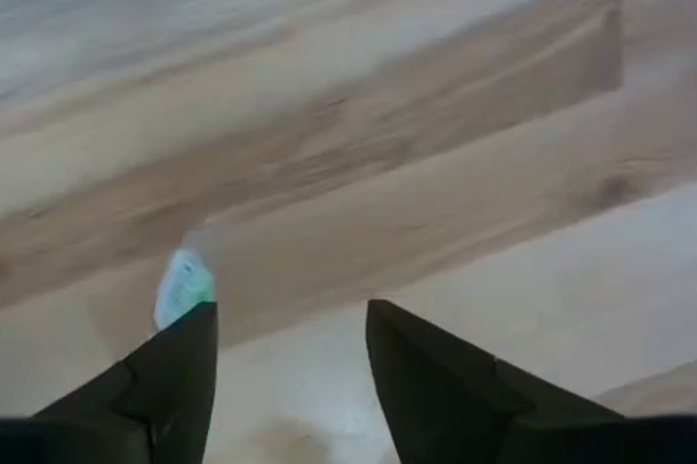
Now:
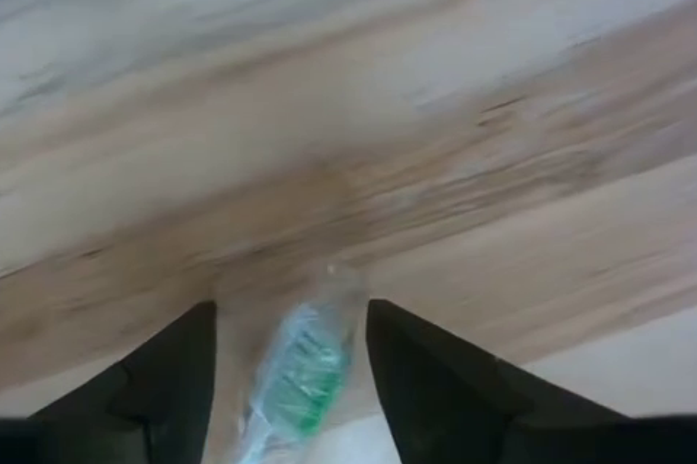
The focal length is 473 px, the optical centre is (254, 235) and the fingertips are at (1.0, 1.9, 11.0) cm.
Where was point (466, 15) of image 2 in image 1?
[295, 43]
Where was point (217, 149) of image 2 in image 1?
[129, 137]
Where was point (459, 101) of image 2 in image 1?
[299, 101]
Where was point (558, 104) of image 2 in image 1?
[374, 103]
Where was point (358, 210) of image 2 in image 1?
[235, 180]
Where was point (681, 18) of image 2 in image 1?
[454, 43]
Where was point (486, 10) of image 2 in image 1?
[312, 40]
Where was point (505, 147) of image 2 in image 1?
[338, 134]
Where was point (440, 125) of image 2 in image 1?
[288, 119]
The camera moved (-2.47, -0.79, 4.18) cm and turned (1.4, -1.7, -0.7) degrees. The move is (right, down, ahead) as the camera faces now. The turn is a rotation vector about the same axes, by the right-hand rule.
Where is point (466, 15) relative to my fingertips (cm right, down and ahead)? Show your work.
Same point in image 1: (295, 43)
Lens distortion: small
With the camera's turn undone = (295, 43) rotated by (-1.4, 1.7, 0.7) degrees = (311, 56)
Parallax in x = 311 - 466 = -155 px
Pixels from centre = 311 - 254 = 57 px
Depth = (focal length * move right - pixels from centre * move ahead) / parallax = (473 * (-2.47) - 57 * 4.18) / (-155) = (-1168.31 - 238.26) / (-155) = -1406.57 / (-155) = 9.1 cm
Right of the camera = (x - centre x) * depth / focal length = (466 - 254) * 9.1 / 473 = 4.1 cm
Down from the camera = (y - centre y) * depth / focal length = (15 - 235) * 9.1 / 473 = -4.2 cm
From the fingertips = (right, down, depth) - fingertips = (4.1, -4.2, 9.1) - (1.0, 1.9, 11.0) = (3.1, -6.1, -1.9) cm
Between the fingers? no
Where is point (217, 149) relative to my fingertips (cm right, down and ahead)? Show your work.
Same point in image 1: (129, 137)
Lens distortion: small
With the camera's turn undone = (129, 137) rotated by (-1.4, 1.7, 0.7) degrees = (146, 148)
Parallax in x = 146 - 217 = -71 px
Pixels from centre = 146 - 254 = -108 px
Depth = (focal length * move right - pixels from centre * move ahead) / parallax = (473 * (-2.47) - (-108) * 4.18) / (-71) = (-1168.31 - (-451.44)) / (-71) = -716.87 / (-71) = 10.1 cm
Right of the camera = (x - centre x) * depth / focal length = (217 - 254) * 10.1 / 473 = -0.8 cm
Down from the camera = (y - centre y) * depth / focal length = (149 - 235) * 10.1 / 473 = -1.8 cm
From the fingertips = (right, down, depth) - fingertips = (-0.8, -1.8, 10.1) - (1.0, 1.9, 11.0) = (-1.8, -3.7, -0.9) cm
Between the fingers? no
